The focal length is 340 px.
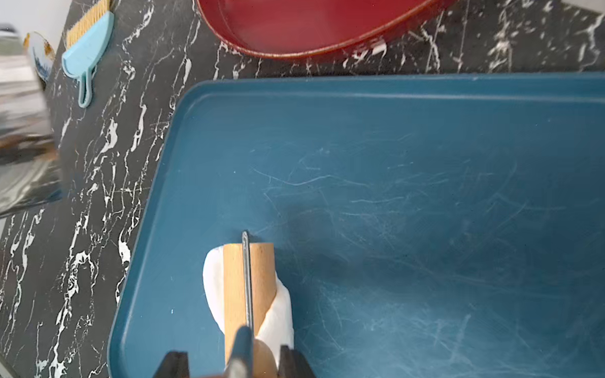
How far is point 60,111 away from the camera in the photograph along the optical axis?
456mm

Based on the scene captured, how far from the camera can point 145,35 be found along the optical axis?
0.393 m

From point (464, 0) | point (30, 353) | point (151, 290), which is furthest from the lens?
point (30, 353)

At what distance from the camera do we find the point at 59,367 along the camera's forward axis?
0.337 m

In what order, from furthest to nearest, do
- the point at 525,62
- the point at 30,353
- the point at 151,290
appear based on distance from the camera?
1. the point at 30,353
2. the point at 151,290
3. the point at 525,62

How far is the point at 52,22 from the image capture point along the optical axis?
0.555 m

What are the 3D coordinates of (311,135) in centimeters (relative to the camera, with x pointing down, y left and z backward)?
(-3.7, -0.5, -25.8)

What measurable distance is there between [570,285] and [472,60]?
122 millimetres

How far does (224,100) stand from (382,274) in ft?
0.637

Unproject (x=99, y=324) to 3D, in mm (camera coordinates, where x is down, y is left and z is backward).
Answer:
(131, 208, -322)

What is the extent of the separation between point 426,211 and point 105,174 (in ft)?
1.123

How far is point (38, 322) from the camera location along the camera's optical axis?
372 millimetres

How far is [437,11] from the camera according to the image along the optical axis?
0.235m

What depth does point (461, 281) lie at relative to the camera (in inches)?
7.89

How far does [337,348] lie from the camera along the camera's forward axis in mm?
217

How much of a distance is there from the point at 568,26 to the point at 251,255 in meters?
0.205

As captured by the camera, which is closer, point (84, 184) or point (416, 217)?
point (416, 217)

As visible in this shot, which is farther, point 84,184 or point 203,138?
point 84,184

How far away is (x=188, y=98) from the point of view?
32.2 centimetres

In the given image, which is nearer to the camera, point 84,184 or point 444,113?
point 444,113

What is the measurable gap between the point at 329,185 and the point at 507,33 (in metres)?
0.131

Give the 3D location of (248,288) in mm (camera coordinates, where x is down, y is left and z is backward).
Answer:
(50, 30, -184)

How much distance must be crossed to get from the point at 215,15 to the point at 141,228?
0.686ft
